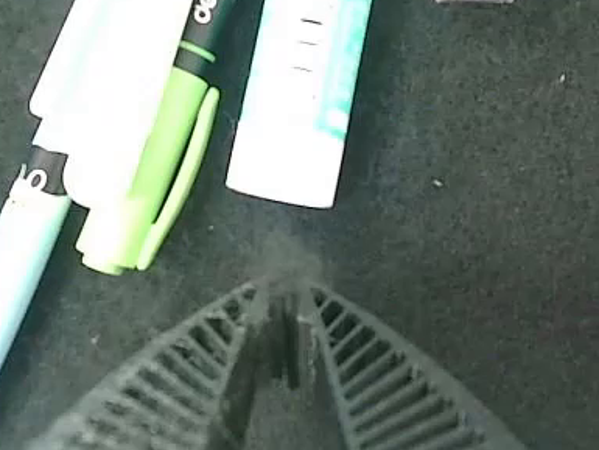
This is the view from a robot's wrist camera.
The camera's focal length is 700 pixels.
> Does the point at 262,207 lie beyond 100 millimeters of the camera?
Yes
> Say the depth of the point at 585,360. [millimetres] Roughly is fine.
It's 131 millimeters away.
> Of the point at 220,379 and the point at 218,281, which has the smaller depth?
The point at 220,379 is nearer the lens.
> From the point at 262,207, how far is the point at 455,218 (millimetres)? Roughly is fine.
About 39 millimeters, straight-line.
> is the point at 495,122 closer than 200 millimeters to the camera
Yes
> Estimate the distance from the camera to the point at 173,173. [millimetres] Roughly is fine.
About 142 millimeters.
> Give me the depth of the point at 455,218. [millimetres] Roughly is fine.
Roughly 136 millimeters.
